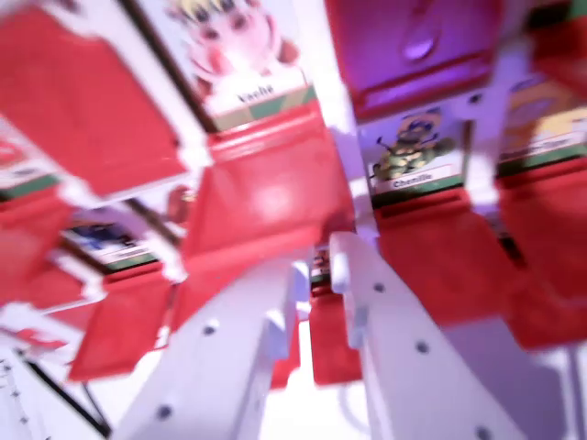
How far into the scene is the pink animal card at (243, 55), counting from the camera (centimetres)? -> Estimated at 6.0 centimetres.
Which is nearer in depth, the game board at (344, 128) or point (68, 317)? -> The game board at (344, 128) is nearer.
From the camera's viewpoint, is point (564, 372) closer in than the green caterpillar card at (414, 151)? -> Nope.
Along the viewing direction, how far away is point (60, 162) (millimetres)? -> Close to 68 millimetres.
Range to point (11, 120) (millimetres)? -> Roughly 60 millimetres from the viewpoint.
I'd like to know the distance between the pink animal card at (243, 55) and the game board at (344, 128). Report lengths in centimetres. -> About 2.4 centimetres apart.
